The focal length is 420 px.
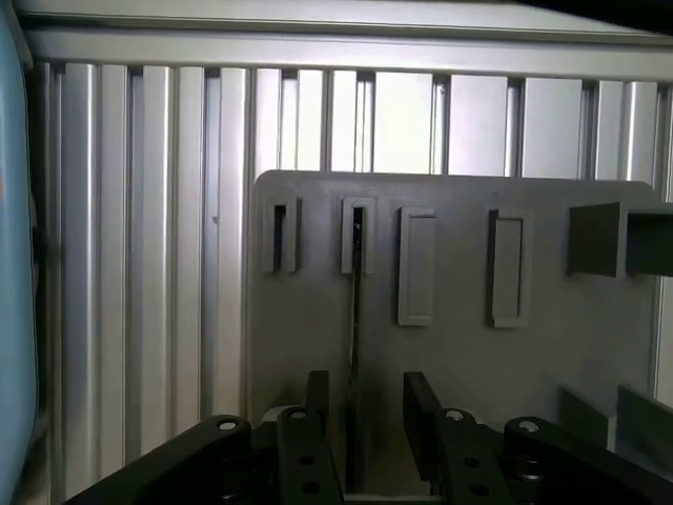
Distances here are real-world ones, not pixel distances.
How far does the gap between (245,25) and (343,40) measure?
0.171 feet

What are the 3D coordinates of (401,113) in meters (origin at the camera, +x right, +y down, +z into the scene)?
(0.034, -0.076, 0.217)

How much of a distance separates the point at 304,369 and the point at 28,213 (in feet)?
0.482

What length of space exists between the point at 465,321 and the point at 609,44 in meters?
0.166

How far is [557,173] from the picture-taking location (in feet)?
0.716

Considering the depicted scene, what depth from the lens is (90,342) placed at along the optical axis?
219mm

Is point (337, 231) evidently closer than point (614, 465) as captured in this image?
No

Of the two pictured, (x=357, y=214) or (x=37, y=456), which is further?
(x=37, y=456)

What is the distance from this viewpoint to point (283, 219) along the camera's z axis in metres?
0.194

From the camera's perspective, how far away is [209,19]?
0.212 metres

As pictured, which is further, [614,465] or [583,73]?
[583,73]

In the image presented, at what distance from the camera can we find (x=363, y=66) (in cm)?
21.6

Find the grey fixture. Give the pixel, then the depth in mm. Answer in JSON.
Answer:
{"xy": [547, 357], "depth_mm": 214}

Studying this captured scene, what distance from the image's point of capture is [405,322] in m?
0.204

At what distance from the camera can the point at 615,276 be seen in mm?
176

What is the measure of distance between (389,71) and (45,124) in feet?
0.602

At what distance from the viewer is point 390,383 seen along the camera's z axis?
213mm

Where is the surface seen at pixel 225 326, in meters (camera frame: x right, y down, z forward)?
(-0.059, 0.037, 0.220)
